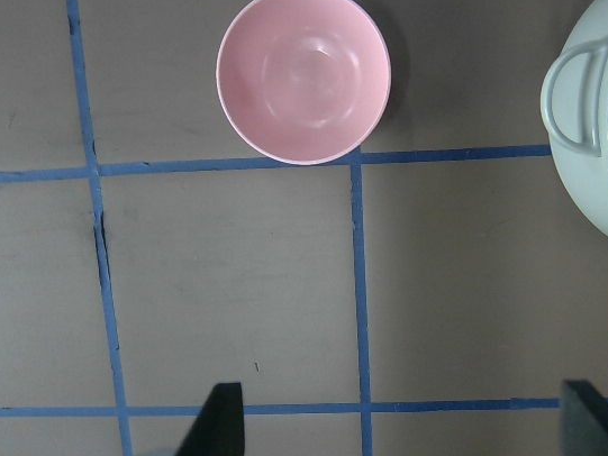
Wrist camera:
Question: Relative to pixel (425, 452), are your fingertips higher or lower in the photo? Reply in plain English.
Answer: The fingertips are higher in the photo.

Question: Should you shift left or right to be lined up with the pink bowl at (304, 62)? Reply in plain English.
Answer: With respect to the fingers, the pink bowl at (304, 62) is located on the left.

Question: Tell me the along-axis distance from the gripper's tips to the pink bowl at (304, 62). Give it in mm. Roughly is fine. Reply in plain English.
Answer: Depth-wise, along the approach, the pink bowl at (304, 62) lies in front of the fingers by 297 mm.

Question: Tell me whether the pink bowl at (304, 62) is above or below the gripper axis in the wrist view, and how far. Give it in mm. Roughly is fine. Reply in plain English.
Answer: The gripper's vertical error to the pink bowl at (304, 62), expressed in its own frame, is 150 mm up.

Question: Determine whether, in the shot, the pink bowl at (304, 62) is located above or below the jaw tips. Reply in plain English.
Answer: In the shot, the pink bowl at (304, 62) is above the jaw tips.

